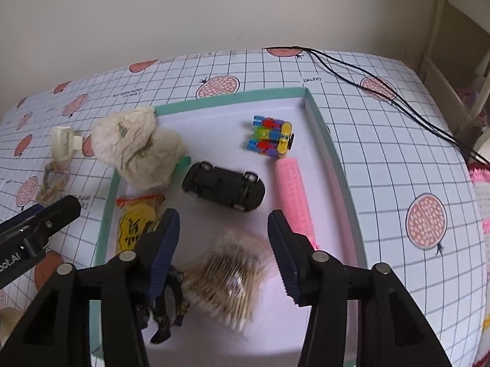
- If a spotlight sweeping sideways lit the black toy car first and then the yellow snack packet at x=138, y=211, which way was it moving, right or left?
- left
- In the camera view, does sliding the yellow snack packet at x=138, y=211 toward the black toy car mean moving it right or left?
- right
